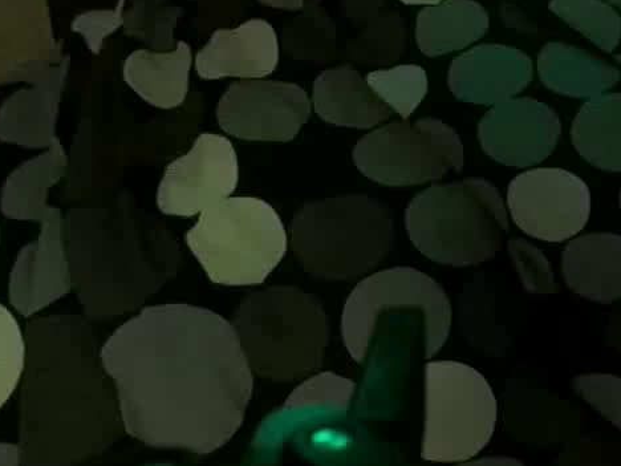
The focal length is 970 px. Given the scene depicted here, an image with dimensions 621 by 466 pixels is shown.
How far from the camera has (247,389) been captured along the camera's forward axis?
524 millimetres

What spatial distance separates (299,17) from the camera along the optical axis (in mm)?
610

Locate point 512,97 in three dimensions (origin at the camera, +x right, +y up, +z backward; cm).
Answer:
(10.6, 7.1, -50.3)

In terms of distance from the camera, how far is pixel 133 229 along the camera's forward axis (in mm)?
568

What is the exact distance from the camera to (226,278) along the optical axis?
1.766 feet

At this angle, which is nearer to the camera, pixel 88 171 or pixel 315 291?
pixel 315 291

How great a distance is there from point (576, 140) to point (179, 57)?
0.899 ft

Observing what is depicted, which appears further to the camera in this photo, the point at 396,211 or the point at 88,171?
the point at 88,171

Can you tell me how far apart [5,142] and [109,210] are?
0.15m

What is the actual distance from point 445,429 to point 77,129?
0.30 metres

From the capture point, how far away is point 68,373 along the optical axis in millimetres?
550

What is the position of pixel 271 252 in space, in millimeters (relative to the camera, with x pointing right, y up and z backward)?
(-20, -11, -536)

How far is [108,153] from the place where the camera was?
1.998 feet

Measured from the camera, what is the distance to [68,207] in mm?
591

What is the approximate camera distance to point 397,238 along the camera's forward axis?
0.52 meters

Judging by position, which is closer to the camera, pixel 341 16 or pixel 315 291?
pixel 315 291

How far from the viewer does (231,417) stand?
52.5 cm

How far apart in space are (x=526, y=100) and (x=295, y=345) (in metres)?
0.18

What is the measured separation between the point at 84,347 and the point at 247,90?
17.0 centimetres

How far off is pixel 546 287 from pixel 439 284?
5.5 centimetres

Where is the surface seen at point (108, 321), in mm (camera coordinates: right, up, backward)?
(-104, -47, -548)
